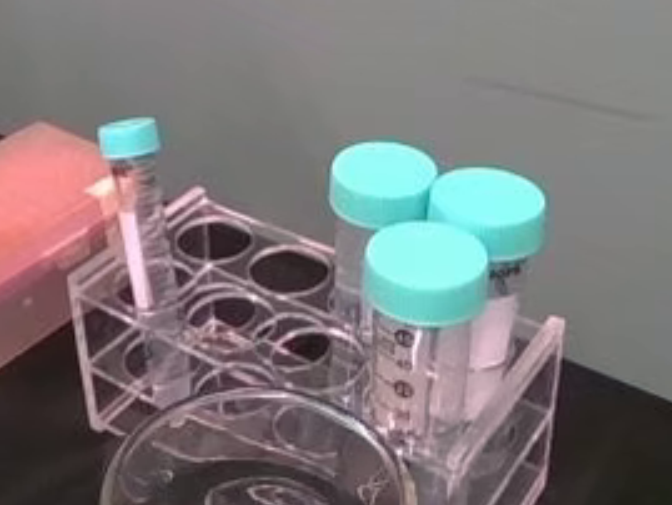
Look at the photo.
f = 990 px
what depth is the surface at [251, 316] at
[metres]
It's roughly 0.452 m from the lens.
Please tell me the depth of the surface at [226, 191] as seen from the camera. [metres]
The camera is 0.923 m from the surface at [226, 191].
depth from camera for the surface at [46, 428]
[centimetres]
I'd estimate 39.4 cm.
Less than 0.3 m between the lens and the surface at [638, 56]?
no
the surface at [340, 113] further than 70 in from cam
no
